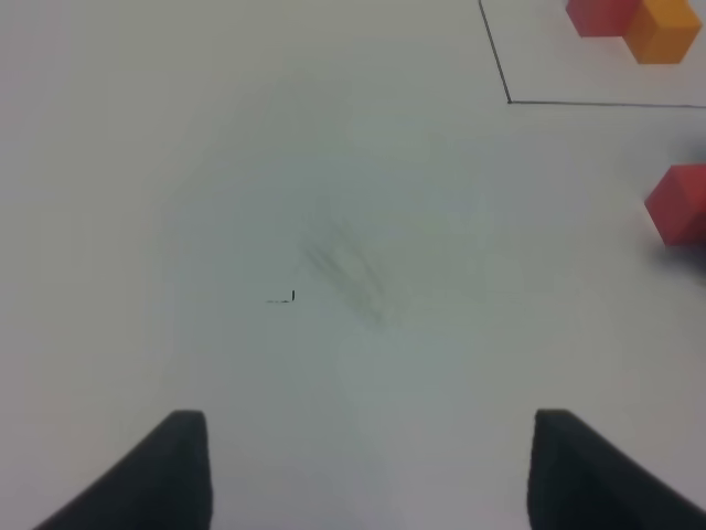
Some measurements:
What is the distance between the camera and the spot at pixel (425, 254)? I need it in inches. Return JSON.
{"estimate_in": 17.9}
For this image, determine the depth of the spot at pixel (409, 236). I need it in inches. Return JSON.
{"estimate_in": 18.2}
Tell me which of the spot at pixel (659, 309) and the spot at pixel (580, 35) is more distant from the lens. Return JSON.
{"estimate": "spot at pixel (580, 35)"}
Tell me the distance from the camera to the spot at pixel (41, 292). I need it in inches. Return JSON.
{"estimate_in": 16.3}
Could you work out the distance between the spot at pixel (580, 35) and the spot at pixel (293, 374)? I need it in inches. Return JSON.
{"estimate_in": 17.0}
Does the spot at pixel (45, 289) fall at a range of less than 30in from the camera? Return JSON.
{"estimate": true}
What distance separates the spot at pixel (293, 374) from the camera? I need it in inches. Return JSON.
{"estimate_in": 15.5}
